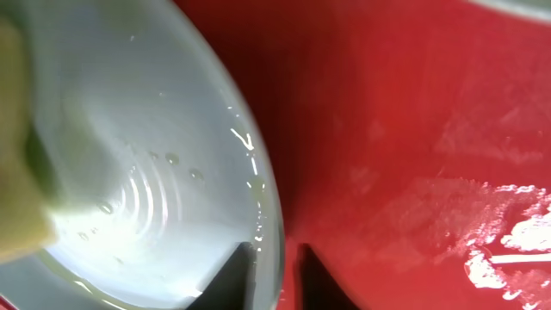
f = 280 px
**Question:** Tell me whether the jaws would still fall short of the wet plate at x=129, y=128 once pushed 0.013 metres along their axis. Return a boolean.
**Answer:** True

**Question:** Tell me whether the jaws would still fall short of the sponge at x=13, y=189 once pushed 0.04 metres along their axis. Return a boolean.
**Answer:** False

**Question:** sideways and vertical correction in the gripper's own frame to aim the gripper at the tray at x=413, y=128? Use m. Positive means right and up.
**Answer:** (0.042, 0.044)

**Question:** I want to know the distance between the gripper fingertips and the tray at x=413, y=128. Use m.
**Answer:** 0.061

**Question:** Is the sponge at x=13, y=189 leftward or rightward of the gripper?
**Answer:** left

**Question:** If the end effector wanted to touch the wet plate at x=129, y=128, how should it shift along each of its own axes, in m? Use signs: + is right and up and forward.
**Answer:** (-0.056, 0.035, 0.030)

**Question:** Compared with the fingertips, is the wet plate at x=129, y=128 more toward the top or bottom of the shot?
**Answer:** Top

